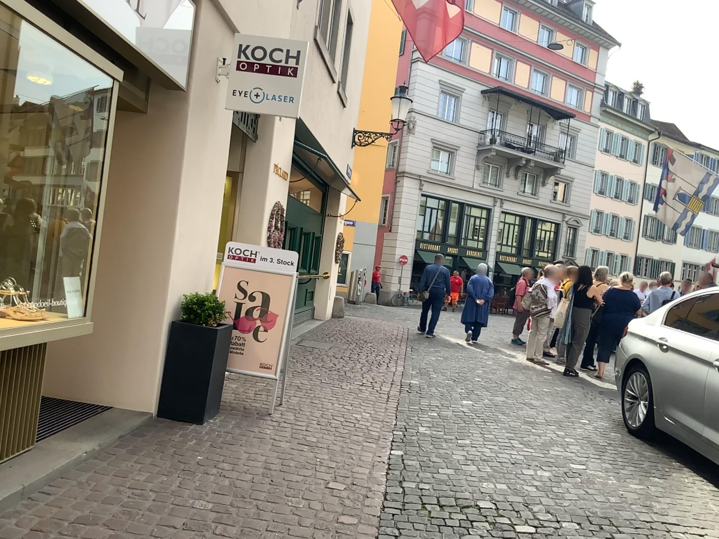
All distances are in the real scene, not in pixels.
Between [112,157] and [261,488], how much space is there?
255cm

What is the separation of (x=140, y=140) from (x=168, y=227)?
2.21 feet

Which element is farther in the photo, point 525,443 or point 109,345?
point 525,443

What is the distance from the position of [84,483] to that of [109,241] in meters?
1.86

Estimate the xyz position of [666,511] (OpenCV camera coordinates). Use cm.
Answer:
(186, 144, 356)

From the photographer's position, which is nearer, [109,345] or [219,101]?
[109,345]

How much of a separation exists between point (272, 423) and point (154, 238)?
5.40 ft

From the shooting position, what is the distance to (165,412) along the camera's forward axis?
4301 mm

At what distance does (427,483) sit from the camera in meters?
3.81

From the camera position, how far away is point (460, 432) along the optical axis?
16.4 feet

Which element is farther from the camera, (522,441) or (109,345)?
(522,441)

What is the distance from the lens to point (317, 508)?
10.5 feet

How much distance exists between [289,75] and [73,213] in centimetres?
193

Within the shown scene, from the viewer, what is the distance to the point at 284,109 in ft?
15.7

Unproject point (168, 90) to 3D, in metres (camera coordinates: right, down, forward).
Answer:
(-1.34, -1.30, 4.32)

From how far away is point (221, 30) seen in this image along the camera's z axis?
15.2 feet

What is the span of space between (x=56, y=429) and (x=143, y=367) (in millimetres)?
734

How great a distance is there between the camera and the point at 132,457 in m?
3.52

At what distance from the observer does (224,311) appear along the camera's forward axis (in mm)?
4637

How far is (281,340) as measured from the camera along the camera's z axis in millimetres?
4945

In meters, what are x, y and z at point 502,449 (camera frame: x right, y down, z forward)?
(1.14, 1.38, 4.59)
